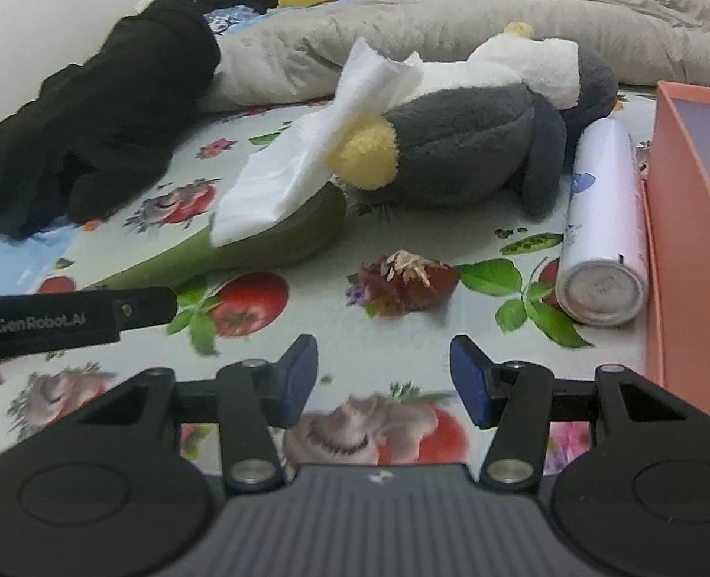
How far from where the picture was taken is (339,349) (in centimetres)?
28.4

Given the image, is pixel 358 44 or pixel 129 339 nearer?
pixel 358 44

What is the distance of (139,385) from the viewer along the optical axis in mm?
90

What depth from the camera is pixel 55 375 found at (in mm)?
310

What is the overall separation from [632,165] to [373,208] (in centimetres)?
22.3

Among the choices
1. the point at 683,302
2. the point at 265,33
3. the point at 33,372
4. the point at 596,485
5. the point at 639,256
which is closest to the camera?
the point at 596,485

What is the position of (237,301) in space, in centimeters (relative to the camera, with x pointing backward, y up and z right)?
(-33.7, -1.1, -9.2)

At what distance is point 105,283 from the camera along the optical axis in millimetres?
347

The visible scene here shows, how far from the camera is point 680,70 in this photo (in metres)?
0.407

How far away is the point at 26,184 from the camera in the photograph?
478 mm

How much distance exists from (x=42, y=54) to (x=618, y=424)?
1724mm

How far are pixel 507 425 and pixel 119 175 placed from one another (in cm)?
53.3

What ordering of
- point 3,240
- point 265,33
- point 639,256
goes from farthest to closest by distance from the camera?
point 265,33 → point 3,240 → point 639,256

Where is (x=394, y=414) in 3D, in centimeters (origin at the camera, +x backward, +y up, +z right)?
(-24.3, -7.2, 2.2)

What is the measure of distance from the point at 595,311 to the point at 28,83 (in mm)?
1638

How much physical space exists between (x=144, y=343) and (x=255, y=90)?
0.440 m

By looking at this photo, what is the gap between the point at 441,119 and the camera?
0.262 metres

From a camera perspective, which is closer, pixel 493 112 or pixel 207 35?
pixel 493 112

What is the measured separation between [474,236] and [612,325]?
0.423ft

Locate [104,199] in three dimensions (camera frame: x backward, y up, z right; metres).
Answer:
(-0.476, 0.102, -0.314)

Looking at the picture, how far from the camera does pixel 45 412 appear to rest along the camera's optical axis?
0.283 metres

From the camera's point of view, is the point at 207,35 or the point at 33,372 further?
the point at 207,35

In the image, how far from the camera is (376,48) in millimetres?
519
